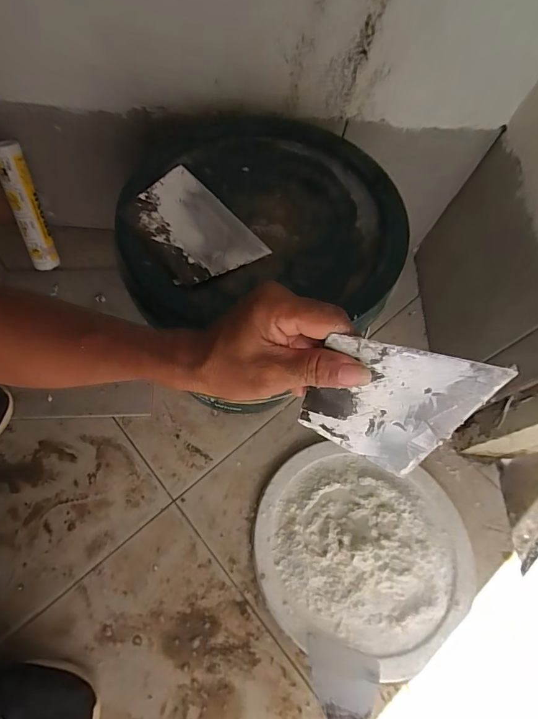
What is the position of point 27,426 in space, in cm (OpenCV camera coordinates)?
(-41.6, 11.4, 60.1)

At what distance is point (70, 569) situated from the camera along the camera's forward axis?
53.0 centimetres

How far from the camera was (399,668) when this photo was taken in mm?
545

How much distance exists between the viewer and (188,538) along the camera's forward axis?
57.6 cm

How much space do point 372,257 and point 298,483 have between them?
1.204 feet

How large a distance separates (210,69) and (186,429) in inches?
21.30

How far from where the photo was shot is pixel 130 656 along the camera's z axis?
1.661 feet

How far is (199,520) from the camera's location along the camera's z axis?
0.589m

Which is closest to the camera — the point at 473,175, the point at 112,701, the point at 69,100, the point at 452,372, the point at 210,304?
the point at 452,372

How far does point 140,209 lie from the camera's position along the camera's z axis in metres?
0.389

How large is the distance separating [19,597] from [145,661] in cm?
19.8

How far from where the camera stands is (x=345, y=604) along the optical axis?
551 mm

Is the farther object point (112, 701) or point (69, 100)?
point (69, 100)

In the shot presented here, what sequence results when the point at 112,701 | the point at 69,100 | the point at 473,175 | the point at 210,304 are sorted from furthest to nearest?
1. the point at 473,175
2. the point at 69,100
3. the point at 112,701
4. the point at 210,304

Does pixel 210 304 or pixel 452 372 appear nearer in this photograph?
pixel 452 372

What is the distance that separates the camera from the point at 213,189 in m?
0.430

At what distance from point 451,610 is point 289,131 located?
66.4 cm

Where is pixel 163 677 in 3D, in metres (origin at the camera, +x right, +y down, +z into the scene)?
(-0.147, 0.421, 0.503)

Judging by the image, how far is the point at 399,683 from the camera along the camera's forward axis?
55.7 cm

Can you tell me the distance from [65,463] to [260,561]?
34.0cm

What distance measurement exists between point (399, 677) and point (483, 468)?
33.4cm

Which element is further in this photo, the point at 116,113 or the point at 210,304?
the point at 116,113

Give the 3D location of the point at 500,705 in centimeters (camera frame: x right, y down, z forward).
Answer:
(29.4, 45.9, 58.4)
